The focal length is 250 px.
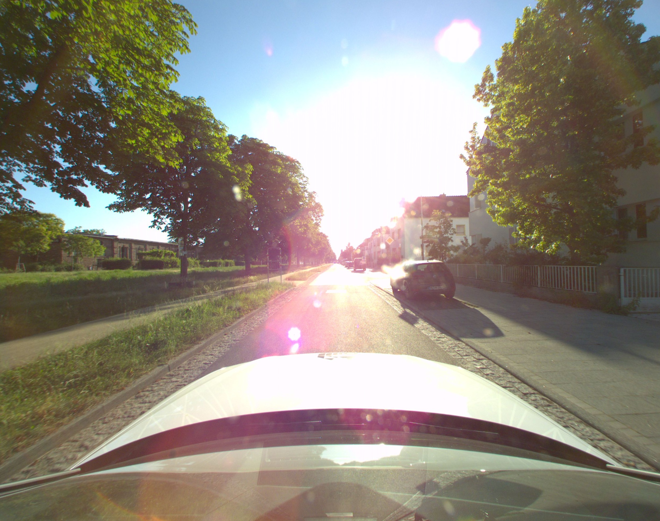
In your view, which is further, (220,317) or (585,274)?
(585,274)

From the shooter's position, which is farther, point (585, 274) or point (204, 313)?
point (585, 274)

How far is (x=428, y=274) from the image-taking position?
8.91m

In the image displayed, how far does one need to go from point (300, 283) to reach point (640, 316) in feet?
49.3

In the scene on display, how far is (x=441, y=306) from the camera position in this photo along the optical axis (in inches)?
301

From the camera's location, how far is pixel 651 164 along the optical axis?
688 cm

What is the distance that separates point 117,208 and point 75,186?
6.23 metres

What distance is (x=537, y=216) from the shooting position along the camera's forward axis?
8.47 meters

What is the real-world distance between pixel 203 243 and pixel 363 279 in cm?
1437

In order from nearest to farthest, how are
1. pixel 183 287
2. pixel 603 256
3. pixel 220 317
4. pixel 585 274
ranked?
pixel 220 317, pixel 585 274, pixel 603 256, pixel 183 287

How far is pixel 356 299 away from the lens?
9.29 metres

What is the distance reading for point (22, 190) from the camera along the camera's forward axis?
7.85 m

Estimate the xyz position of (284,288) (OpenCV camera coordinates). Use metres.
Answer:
(-2.49, 1.43, 12.15)

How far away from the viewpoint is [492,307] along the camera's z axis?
23.6 feet

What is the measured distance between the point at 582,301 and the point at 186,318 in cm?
1046

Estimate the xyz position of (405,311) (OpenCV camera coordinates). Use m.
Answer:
(2.09, 1.53, 7.27)

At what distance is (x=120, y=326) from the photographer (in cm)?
502

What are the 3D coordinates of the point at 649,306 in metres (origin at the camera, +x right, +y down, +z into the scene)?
(7.72, 1.15, 6.06)

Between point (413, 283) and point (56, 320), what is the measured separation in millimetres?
9734

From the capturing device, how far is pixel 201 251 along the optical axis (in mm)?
21698

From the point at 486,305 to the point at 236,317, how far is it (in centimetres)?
722

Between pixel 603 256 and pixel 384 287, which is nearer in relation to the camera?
pixel 603 256

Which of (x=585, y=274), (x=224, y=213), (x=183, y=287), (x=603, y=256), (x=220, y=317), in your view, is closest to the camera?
(x=220, y=317)
